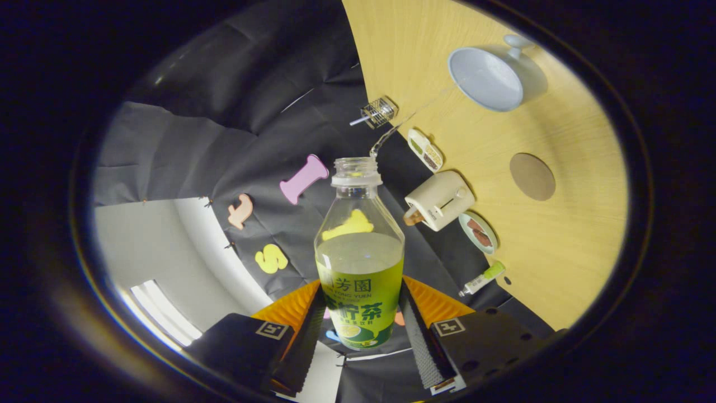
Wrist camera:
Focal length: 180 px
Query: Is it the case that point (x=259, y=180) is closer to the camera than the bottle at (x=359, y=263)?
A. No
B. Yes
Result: A
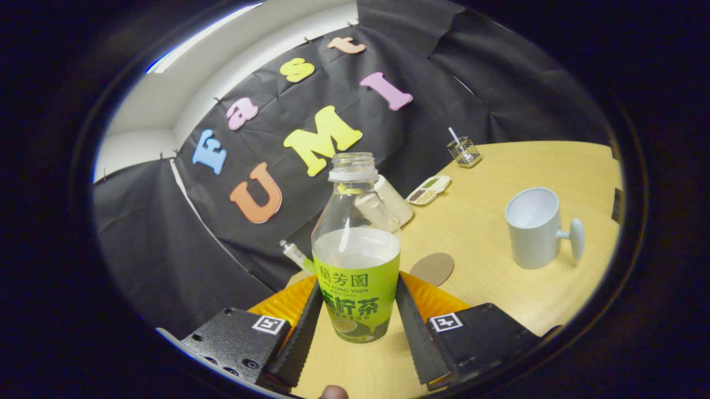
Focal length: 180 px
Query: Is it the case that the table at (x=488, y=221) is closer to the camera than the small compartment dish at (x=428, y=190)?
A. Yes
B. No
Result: A
